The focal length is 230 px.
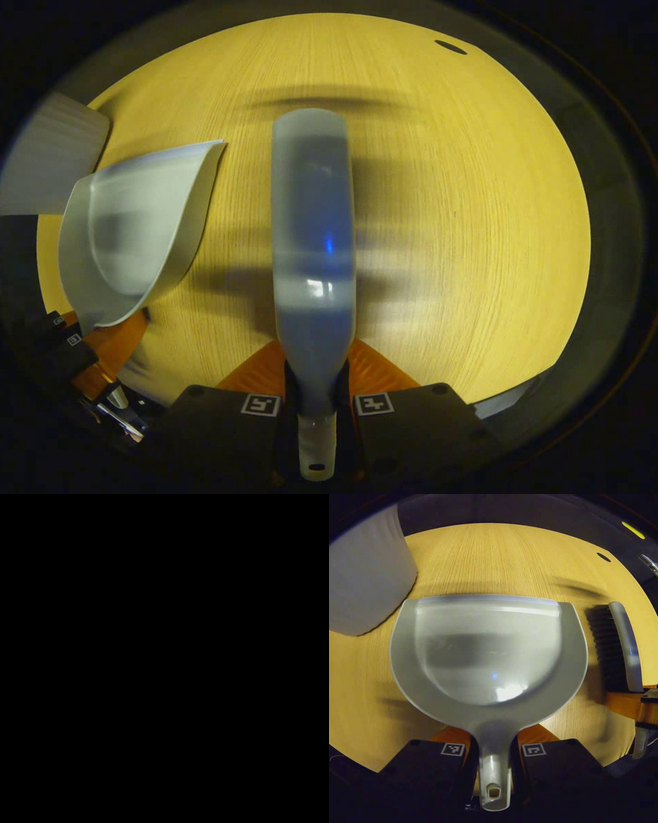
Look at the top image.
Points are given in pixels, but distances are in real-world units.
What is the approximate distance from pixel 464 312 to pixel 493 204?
0.109 m

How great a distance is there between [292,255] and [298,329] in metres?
0.037

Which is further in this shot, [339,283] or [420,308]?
[420,308]

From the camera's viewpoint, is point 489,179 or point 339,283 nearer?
point 339,283

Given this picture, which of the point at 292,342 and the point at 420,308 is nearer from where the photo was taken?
the point at 292,342

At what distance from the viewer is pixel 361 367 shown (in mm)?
95

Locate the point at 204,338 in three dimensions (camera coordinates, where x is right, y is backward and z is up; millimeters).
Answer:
(-105, -149, -88)

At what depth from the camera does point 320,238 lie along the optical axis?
0.294 ft

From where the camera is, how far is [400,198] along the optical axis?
0.145m

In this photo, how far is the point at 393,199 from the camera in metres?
0.145

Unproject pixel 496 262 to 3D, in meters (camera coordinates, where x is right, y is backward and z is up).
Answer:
(0.149, -0.153, -0.013)

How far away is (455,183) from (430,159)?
1.17 inches

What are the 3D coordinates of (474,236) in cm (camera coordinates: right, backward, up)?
(12.0, -15.2, 1.1)

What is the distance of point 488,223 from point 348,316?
0.152 metres

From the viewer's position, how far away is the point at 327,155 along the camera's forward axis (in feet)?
0.296

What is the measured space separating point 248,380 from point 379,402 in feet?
0.194

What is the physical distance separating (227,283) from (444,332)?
18.0cm

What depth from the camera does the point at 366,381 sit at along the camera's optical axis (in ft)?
0.273

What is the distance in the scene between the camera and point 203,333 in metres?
0.149

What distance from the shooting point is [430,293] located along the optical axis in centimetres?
15.0

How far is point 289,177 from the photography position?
0.089 metres
